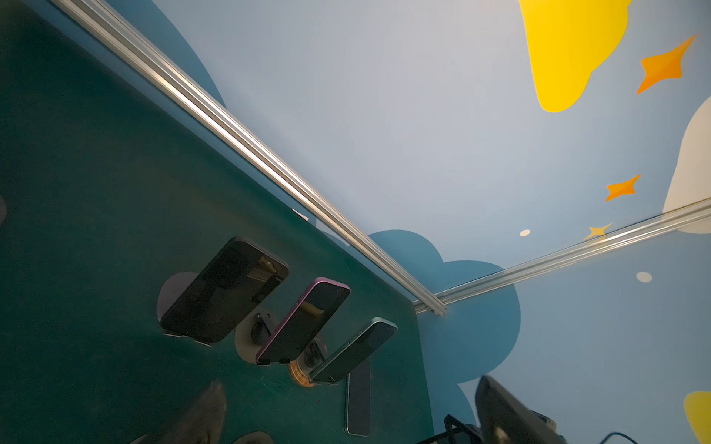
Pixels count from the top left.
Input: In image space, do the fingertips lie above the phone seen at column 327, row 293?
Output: no
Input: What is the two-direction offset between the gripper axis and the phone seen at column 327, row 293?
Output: left 1.0 inches and down 4.3 inches
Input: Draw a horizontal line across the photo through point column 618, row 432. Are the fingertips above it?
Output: yes
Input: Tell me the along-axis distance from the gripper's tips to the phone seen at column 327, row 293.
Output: 8.0 inches
